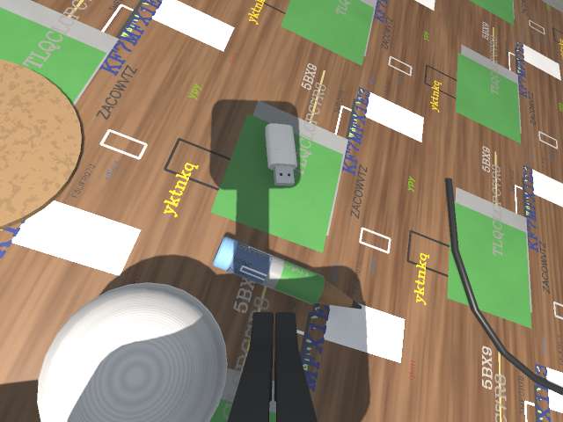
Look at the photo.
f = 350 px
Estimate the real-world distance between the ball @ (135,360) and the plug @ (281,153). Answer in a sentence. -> My estimate is 0.146 m.
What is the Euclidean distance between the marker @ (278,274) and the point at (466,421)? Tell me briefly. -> roughly 0.148 m
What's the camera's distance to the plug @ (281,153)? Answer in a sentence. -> I'd estimate 0.219 m.
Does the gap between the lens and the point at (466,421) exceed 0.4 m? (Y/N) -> N
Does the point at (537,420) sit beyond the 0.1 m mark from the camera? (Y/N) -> Y
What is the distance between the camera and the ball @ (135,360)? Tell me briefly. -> Estimated at 0.108 m.
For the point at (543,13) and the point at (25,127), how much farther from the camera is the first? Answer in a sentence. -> The point at (543,13) is 0.238 m farther back.
